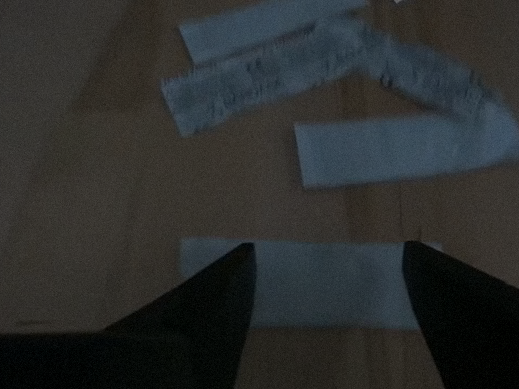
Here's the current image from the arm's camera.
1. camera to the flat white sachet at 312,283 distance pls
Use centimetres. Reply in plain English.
From where the picture was taken, the flat white sachet at 312,283 is about 11.7 centimetres away.
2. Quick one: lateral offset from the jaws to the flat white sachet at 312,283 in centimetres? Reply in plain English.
The TCP must translate sideways to align with the flat white sachet at 312,283, by 0.7 centimetres left.
